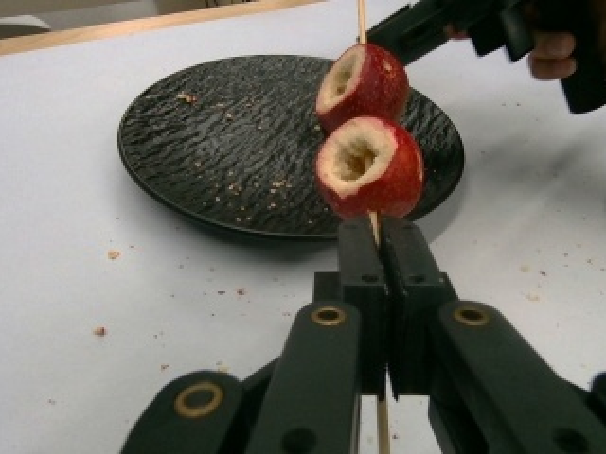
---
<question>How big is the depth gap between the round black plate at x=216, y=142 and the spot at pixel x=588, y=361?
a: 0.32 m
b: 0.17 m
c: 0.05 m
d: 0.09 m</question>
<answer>d: 0.09 m</answer>
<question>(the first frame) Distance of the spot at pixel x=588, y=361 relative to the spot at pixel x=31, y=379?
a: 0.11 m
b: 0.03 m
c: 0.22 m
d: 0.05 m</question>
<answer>c: 0.22 m</answer>
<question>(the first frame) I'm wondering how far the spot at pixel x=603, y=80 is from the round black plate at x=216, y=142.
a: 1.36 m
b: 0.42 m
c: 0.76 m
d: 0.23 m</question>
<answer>d: 0.23 m</answer>
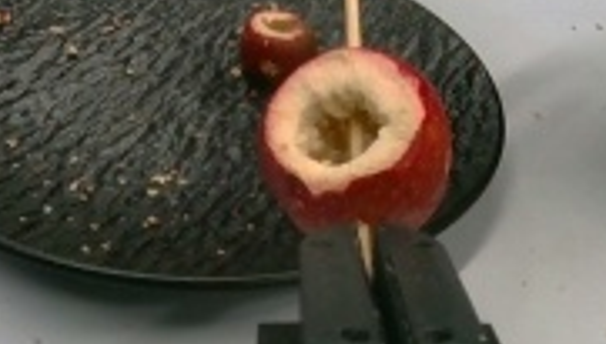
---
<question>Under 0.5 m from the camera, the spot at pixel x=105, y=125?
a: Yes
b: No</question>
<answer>a: Yes</answer>
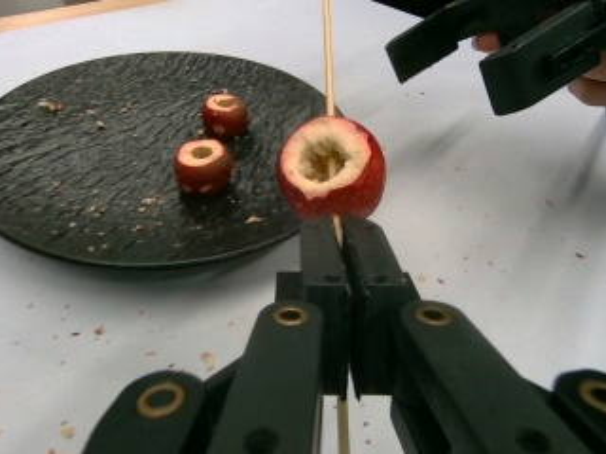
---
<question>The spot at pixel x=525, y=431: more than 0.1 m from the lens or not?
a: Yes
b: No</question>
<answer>b: No</answer>
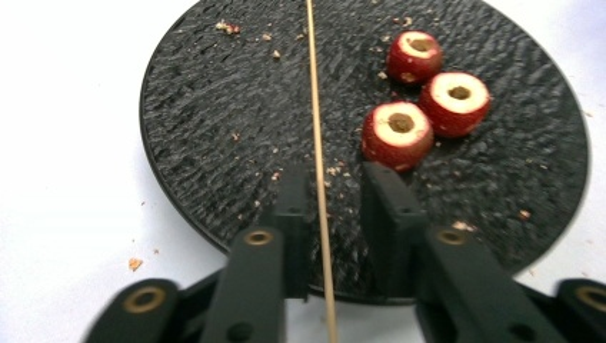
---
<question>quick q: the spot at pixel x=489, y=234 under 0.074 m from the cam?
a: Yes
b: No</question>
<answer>b: No</answer>
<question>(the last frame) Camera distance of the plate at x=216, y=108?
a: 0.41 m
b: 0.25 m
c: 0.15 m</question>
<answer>c: 0.15 m</answer>
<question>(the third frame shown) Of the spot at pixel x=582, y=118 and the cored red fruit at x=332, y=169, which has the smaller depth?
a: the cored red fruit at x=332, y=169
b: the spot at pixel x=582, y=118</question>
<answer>a: the cored red fruit at x=332, y=169</answer>
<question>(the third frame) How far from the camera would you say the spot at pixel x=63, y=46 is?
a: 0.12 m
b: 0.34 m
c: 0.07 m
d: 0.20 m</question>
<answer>b: 0.34 m</answer>
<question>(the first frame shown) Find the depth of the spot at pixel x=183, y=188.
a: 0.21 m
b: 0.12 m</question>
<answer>a: 0.21 m</answer>
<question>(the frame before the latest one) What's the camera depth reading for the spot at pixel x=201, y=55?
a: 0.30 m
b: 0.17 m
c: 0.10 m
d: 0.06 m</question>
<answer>a: 0.30 m</answer>
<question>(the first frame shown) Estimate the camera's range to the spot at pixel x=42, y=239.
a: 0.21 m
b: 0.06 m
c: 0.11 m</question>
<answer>a: 0.21 m</answer>
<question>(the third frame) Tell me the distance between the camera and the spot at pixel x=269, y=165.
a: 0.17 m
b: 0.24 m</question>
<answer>b: 0.24 m</answer>
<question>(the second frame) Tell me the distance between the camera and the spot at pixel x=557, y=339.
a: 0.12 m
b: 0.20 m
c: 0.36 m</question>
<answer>b: 0.20 m</answer>
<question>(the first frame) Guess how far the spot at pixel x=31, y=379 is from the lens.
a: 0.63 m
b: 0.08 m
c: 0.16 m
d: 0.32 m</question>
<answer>c: 0.16 m</answer>
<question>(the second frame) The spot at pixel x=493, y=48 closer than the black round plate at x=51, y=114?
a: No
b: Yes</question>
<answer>a: No</answer>
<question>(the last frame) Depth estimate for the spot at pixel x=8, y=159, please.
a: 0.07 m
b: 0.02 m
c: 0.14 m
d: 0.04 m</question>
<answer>c: 0.14 m</answer>
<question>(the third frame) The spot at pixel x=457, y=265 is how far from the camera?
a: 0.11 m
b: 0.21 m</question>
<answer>b: 0.21 m</answer>
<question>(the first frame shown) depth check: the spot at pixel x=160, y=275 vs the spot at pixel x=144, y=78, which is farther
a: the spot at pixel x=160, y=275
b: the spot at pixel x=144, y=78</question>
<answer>b: the spot at pixel x=144, y=78</answer>
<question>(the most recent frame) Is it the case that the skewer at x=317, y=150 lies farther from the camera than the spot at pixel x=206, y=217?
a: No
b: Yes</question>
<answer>b: Yes</answer>
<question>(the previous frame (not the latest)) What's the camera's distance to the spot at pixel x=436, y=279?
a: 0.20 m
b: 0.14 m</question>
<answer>a: 0.20 m</answer>
